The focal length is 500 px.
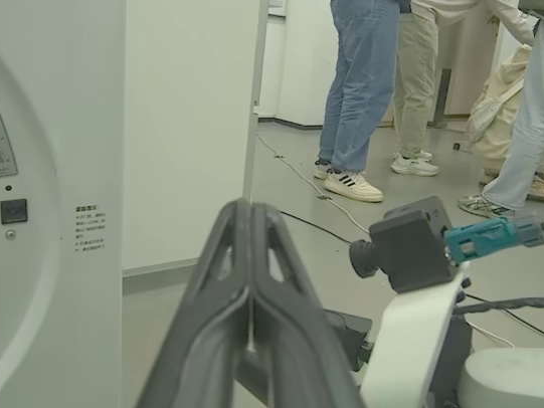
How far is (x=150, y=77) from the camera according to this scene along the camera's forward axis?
999 millimetres

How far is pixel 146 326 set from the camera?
1.11 meters

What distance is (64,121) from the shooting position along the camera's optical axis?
15.16 inches

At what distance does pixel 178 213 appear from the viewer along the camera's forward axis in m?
1.17

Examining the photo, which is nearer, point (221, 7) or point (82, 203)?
point (82, 203)

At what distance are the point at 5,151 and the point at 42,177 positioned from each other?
0.116ft

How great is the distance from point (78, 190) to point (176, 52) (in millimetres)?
678

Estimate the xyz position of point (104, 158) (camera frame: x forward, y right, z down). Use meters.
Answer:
(0.416, -0.142, -0.039)

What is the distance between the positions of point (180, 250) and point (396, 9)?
135.2cm

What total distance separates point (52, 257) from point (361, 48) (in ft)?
5.83

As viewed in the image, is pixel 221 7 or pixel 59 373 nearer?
pixel 59 373

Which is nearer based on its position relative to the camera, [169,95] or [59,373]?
[59,373]

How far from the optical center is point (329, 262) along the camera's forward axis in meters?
1.52

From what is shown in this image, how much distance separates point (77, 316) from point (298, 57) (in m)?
3.25

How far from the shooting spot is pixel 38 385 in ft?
1.48

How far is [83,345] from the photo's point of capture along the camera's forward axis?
1.531 feet

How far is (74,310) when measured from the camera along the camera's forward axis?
44.8 cm

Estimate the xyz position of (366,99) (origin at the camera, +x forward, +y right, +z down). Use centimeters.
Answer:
(204.2, 39.4, -43.4)

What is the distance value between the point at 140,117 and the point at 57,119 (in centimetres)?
65.8

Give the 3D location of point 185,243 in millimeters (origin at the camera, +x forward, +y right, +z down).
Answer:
(1220, -208, 93)

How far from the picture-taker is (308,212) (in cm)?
193.1
